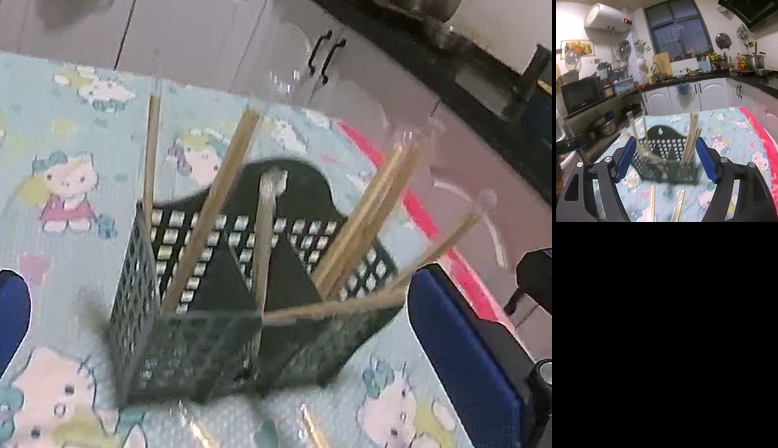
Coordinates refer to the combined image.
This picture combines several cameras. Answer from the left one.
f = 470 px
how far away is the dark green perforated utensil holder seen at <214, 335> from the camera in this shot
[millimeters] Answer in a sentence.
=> Measured from the camera, the dark green perforated utensil holder seen at <214, 335> is 253 mm away.
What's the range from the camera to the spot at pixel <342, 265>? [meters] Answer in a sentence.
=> The estimated depth of the spot at pixel <342, 265> from the camera is 0.344 m.
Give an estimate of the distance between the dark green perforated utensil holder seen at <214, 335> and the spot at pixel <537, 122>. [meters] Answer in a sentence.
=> Measured point to point, the dark green perforated utensil holder seen at <214, 335> and the spot at pixel <537, 122> are 0.744 m apart.
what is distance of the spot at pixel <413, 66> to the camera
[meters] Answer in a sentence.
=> The range from the camera to the spot at pixel <413, 66> is 0.847 m.
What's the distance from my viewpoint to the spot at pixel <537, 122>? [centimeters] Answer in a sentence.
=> The spot at pixel <537, 122> is at a depth of 74.0 cm.
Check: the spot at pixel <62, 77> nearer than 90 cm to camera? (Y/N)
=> Y
